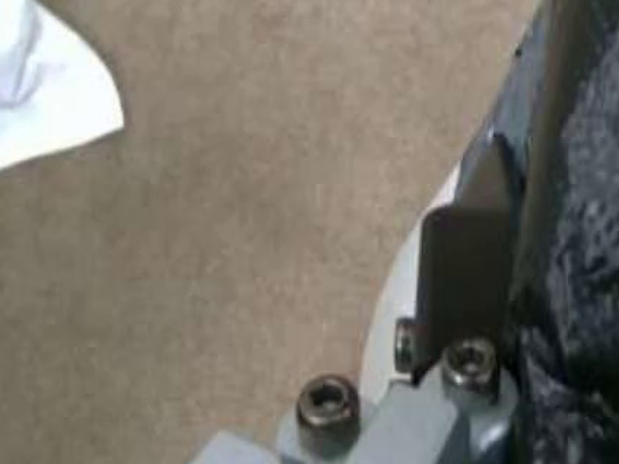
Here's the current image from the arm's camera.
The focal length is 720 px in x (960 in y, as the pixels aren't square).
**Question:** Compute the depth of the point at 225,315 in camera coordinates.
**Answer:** I'd say 47.4 centimetres.

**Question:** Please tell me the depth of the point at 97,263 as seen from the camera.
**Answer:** It's about 47.4 centimetres away.

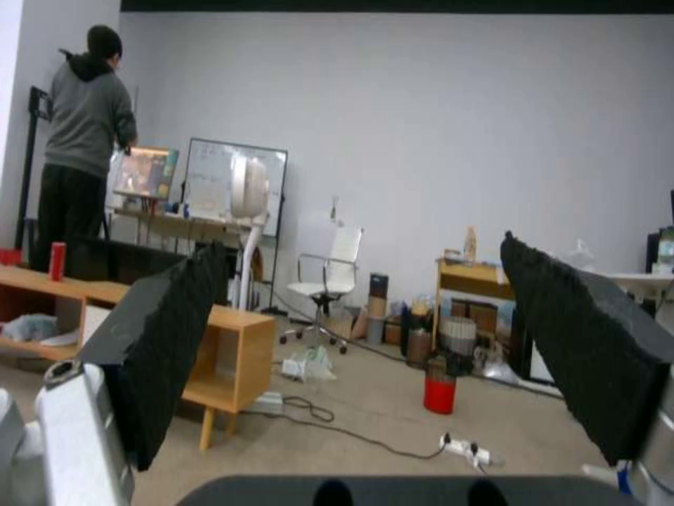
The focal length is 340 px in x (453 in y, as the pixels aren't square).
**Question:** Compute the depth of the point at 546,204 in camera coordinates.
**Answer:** I'd say 390.7 centimetres.

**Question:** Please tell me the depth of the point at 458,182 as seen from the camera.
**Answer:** It's about 410.6 centimetres away.

